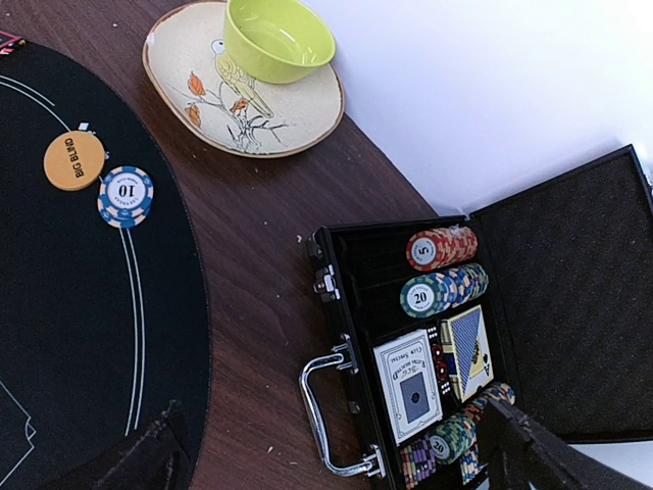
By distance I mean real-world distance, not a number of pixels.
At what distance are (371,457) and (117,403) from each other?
0.191 m

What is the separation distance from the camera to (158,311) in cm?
21.1

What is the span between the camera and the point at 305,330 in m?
0.271

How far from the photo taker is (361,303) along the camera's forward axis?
0.261 metres

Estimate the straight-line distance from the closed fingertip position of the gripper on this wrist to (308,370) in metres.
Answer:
0.163

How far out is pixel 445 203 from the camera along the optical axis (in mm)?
400

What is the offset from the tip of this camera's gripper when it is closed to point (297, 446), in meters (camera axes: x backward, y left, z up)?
(-0.143, 0.028, -0.104)

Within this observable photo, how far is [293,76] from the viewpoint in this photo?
288 mm

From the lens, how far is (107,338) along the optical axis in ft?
0.611

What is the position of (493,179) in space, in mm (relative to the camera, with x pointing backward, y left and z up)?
(-351, -179, 70)

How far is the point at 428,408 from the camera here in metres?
0.280

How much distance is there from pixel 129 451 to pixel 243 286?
0.194m

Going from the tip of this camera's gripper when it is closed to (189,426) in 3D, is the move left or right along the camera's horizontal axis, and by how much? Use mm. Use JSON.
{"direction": "left", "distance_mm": 97}

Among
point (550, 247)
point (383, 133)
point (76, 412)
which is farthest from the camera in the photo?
point (383, 133)

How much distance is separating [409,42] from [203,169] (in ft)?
0.743

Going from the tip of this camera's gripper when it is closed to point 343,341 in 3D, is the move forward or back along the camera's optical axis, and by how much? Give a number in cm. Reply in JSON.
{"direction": "forward", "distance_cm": 16.3}

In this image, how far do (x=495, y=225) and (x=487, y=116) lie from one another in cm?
12.4

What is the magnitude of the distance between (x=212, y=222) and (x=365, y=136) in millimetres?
210

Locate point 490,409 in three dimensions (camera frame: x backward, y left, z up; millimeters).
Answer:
(-89, -48, -51)

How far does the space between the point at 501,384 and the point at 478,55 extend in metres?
0.347

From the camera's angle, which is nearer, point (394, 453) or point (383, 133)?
point (394, 453)

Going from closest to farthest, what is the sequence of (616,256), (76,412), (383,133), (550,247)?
1. (76,412)
2. (616,256)
3. (550,247)
4. (383,133)

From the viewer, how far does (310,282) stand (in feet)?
0.941

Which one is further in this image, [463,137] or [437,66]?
[463,137]

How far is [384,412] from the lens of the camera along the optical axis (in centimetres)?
24.2

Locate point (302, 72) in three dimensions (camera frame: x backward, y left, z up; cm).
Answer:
(-28.7, 2.6, 15.3)

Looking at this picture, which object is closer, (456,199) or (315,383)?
(315,383)
